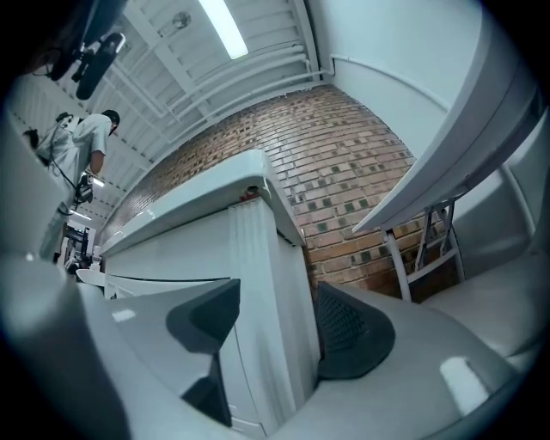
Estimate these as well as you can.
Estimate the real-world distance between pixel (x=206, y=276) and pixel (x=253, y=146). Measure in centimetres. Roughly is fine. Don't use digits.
one hundred one centimetres
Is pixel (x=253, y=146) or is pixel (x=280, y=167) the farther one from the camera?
pixel (x=253, y=146)
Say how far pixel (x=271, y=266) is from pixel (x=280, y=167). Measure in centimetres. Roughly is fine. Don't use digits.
seventy-five centimetres
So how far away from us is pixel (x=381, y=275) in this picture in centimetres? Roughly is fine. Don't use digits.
forty-four centimetres
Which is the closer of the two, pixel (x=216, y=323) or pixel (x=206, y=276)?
pixel (x=216, y=323)
